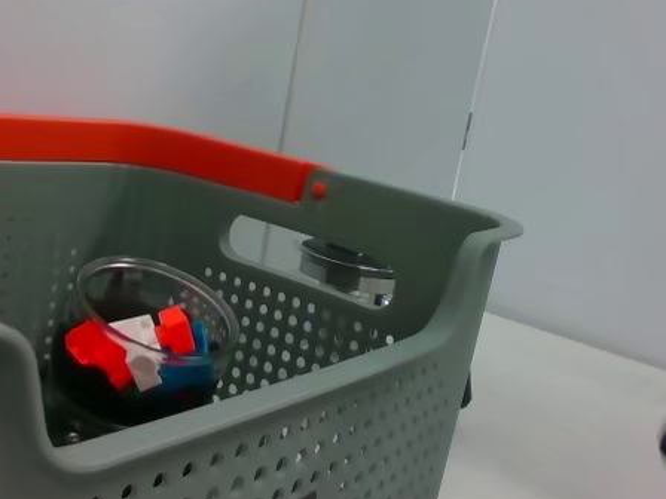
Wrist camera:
I need the actual distance from the spot at pixel x=330, y=5 to the spot at pixel x=201, y=147, not the on-screen one.
(A) 0.113 meters
(B) 0.482 meters
(C) 0.233 meters
(D) 0.054 meters

(C)

Of the spot at pixel x=287, y=147 and the spot at pixel x=565, y=101, which is a longer way from the camera?
(A) the spot at pixel x=565, y=101
(B) the spot at pixel x=287, y=147

(A)

does the camera sit more than 2 meters from the spot at pixel x=590, y=141
(A) No
(B) Yes

(A)

For this photo, is the spot at pixel x=201, y=147 or the spot at pixel x=519, y=475 closer to the camera?
(A) the spot at pixel x=201, y=147
(B) the spot at pixel x=519, y=475

(A)

Depth of the spot at pixel x=330, y=5 from the viewer?
(A) 0.347 meters
(B) 0.689 meters

(B)

What's the distance from my viewpoint to the spot at pixel x=36, y=495?
(A) 0.120 meters
(B) 0.073 meters
(C) 0.198 meters

(C)

